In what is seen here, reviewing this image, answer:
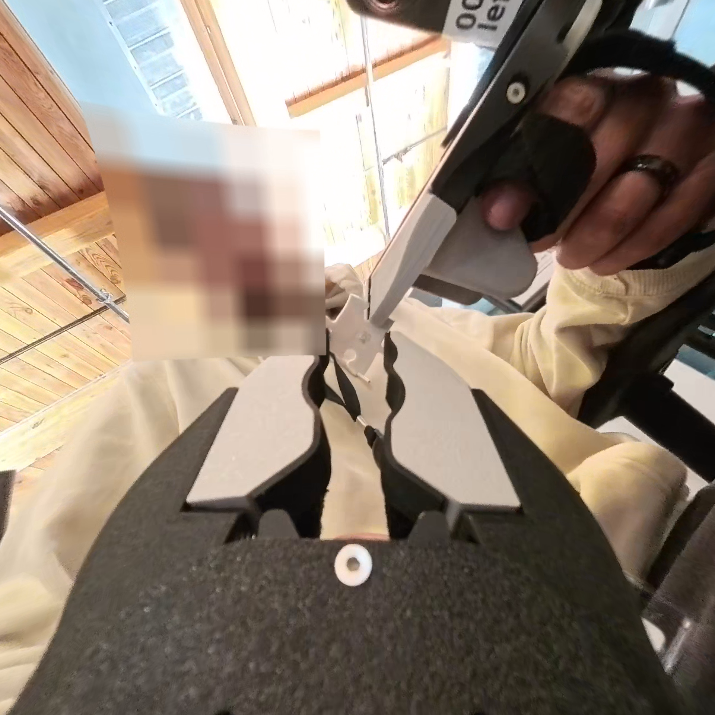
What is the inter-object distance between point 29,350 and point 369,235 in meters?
3.20

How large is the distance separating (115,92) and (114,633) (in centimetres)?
206.8

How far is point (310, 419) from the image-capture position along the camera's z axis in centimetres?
8.1

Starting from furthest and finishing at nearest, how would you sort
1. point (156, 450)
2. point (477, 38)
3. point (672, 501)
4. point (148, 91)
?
point (148, 91) > point (156, 450) > point (672, 501) > point (477, 38)

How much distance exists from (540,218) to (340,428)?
11.21 inches

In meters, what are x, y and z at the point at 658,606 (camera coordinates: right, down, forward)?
(0.146, 0.120, 0.145)

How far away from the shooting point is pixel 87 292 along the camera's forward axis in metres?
2.35

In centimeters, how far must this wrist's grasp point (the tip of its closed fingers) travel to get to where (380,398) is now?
21.8

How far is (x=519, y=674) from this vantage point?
0.04 metres

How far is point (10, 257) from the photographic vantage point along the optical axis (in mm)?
1690

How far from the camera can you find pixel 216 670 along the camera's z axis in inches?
1.53

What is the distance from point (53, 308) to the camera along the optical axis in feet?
7.47

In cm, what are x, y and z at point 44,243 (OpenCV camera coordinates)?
(-180.9, -66.1, 173.6)

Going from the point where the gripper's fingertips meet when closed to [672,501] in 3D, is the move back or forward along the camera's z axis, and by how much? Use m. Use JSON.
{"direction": "forward", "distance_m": 0.035}

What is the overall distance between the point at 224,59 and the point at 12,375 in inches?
109.78

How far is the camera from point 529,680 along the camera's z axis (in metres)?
0.04

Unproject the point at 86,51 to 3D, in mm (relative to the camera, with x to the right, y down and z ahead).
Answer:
(-1104, -1244, 1221)

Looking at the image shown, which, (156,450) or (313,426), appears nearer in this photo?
(313,426)

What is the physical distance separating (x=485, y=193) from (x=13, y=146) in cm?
278.0

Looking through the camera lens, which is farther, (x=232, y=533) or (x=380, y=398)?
(x=380, y=398)

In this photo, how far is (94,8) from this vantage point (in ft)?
3.81

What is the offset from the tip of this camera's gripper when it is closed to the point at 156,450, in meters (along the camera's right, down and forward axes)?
(-0.192, 0.099, 0.144)

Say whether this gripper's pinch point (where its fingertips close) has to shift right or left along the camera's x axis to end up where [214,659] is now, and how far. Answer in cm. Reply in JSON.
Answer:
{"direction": "left", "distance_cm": 1.8}

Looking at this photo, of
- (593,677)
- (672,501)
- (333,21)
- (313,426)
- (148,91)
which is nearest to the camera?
(593,677)

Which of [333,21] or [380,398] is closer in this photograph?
[380,398]

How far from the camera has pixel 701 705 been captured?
11.4 cm

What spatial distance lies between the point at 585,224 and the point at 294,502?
0.516 feet
